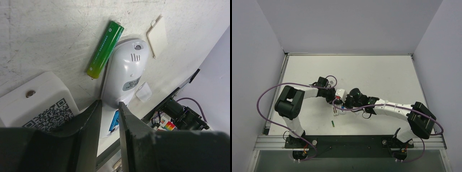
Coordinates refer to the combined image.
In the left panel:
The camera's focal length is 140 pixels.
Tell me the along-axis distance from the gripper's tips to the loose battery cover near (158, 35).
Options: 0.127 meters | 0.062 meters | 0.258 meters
0.062 meters
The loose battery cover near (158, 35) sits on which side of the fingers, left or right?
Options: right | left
right
